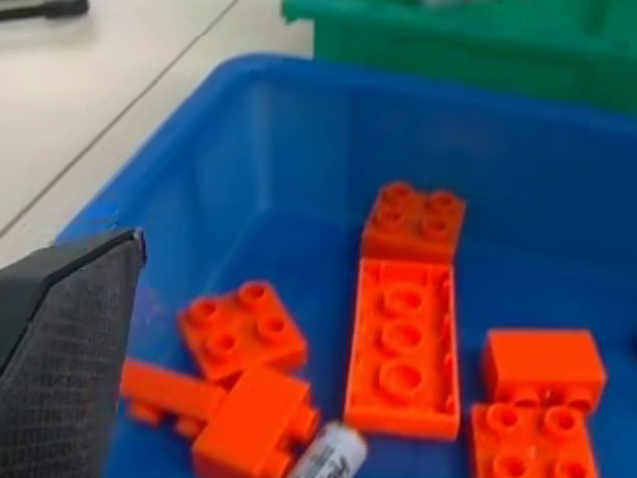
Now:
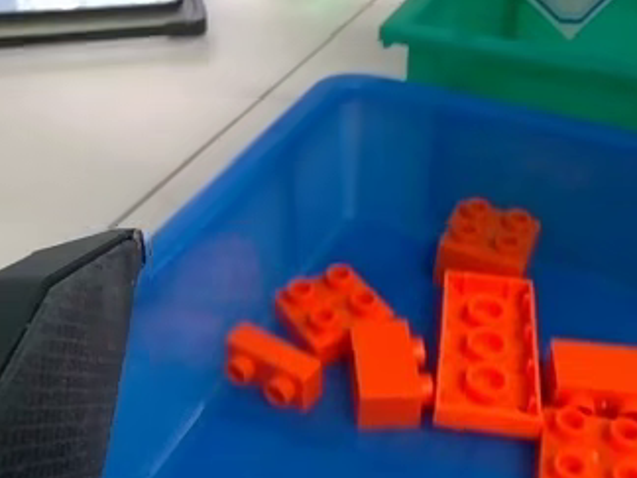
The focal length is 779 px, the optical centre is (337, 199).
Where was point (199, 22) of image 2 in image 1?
[80, 0]
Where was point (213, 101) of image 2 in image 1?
[102, 87]
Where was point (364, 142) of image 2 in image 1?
[273, 127]
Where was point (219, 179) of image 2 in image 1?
[115, 185]
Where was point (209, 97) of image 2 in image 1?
[98, 83]
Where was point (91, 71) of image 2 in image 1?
out of view
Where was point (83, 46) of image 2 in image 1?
out of view
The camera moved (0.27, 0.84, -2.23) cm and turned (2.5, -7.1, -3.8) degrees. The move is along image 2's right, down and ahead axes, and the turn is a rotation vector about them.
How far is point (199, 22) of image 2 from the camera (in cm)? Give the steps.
In image 1: (80, 0)
Lens distortion: small
With the camera's turn undone = (80, 0) rotated by (-2.5, 7.1, 3.8) degrees = (197, 29)
Disparity in y = 29 - 22 = 7 px, too small to triangulate
Estimated depth: about 47.4 cm
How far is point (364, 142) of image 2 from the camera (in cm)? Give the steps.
In image 1: (273, 127)
Lens distortion: small
With the camera's turn undone = (273, 127) rotated by (-2.5, 7.1, 3.8) degrees = (373, 160)
Disparity in y = 160 - 142 = 18 px
Pixels from centre = 160 - 199 = -39 px
Depth = (focal length * move down - pixels from centre * move ahead) / disparity = (779 * 0.84 - (-39) * (-2.23)) / 18 = (654.36 - 86.97) / 18 = 567.39 / 18 = 31.5 cm
